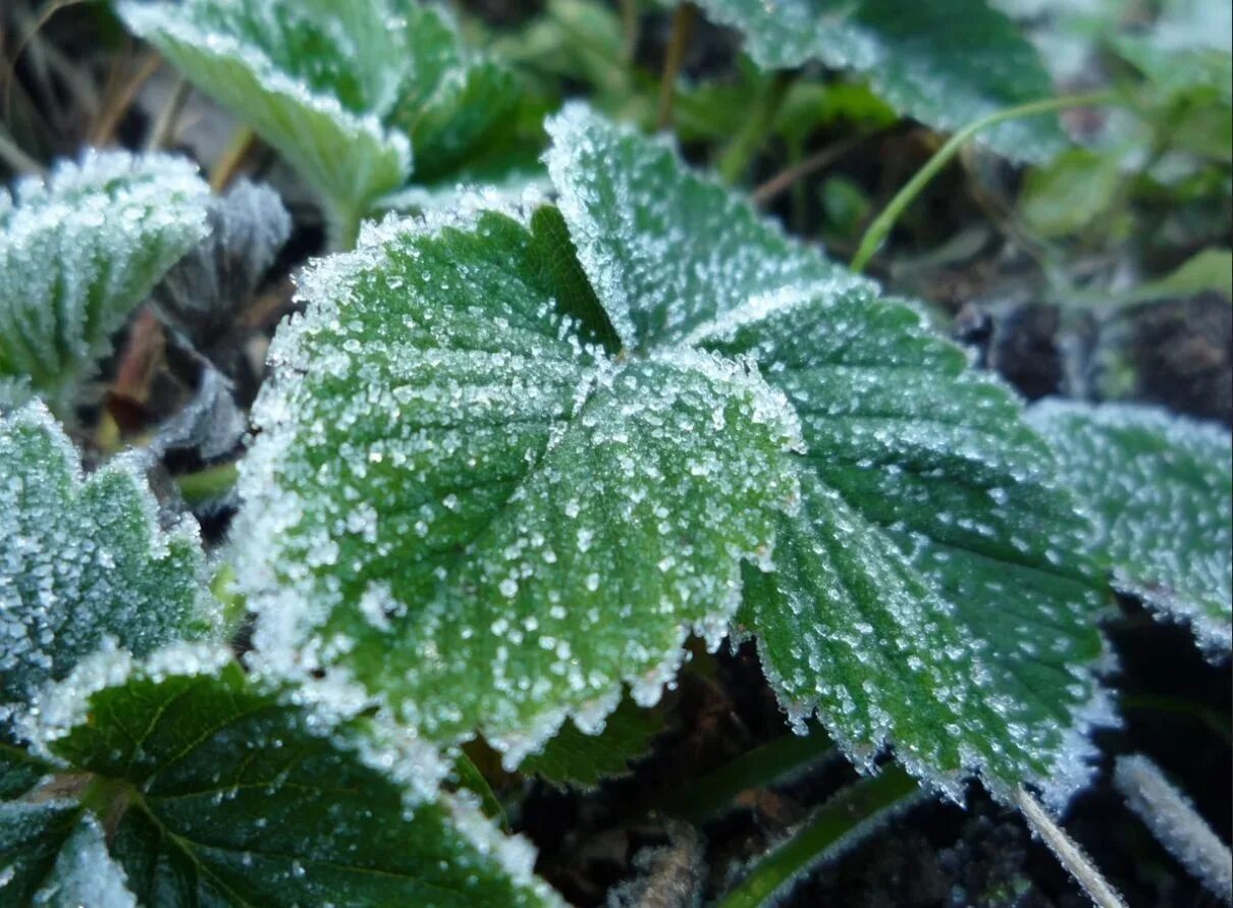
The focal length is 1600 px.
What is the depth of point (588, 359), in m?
0.160
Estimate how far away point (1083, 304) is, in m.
0.225
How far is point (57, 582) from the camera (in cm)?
14.5
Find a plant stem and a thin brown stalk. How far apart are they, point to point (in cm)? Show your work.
Plant stem: at (949, 156), depth ≈ 20.2 cm
Thin brown stalk: at (804, 169), depth ≈ 24.4 cm
Offset in the image plane ≈ 1.5 cm
Depth offset = 24.4 − 20.2 = 4.2 cm
Straight-line distance = √(offset in the image plane² + depth offset²) = √(1.5² + 4.2²) = 4.5 cm
